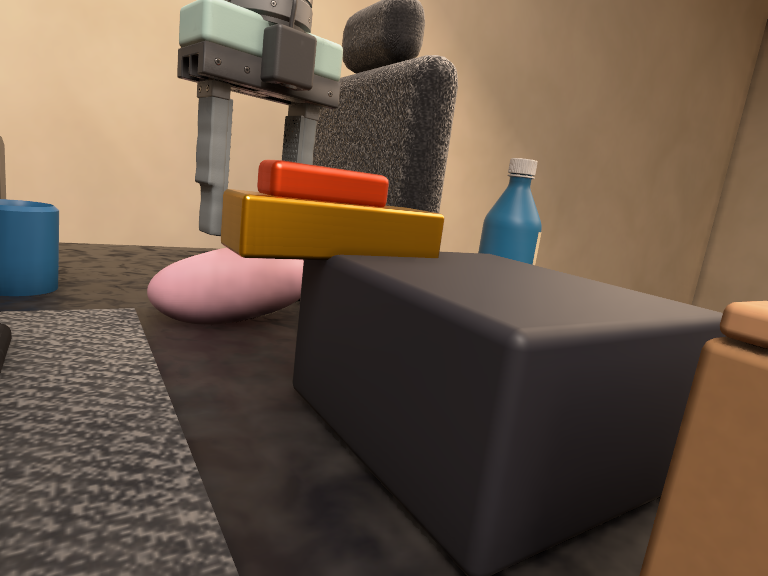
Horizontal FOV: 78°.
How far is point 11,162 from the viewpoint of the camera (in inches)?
41.77

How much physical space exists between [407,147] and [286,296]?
488mm

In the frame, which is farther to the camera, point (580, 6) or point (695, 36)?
point (695, 36)

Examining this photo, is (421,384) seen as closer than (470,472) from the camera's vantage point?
No

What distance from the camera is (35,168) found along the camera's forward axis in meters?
1.086

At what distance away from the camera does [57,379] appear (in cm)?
34.3

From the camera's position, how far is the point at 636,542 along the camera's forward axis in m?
0.258

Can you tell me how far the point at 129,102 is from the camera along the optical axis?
1.151 m

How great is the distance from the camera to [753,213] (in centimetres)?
268.4

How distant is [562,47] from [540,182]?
1.694 ft

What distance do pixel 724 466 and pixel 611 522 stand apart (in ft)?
0.563

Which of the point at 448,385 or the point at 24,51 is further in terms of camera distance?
the point at 24,51

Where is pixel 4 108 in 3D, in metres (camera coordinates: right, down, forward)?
(-0.821, -0.388, 1.033)

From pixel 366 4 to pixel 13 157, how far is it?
3.297 ft

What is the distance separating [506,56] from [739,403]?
185.4 cm

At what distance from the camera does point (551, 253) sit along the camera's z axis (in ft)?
6.969

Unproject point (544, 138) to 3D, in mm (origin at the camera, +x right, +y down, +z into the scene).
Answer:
(648, -604, 1929)

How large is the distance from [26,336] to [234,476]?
27.3cm

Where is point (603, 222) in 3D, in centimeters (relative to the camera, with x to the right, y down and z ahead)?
(104.5, -31.2, 227.4)

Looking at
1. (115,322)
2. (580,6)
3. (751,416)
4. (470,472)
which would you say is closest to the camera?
(751,416)

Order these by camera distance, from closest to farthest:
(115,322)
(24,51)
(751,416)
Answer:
1. (751,416)
2. (115,322)
3. (24,51)

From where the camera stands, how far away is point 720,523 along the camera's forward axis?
0.425 feet

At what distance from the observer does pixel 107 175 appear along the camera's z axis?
1163mm
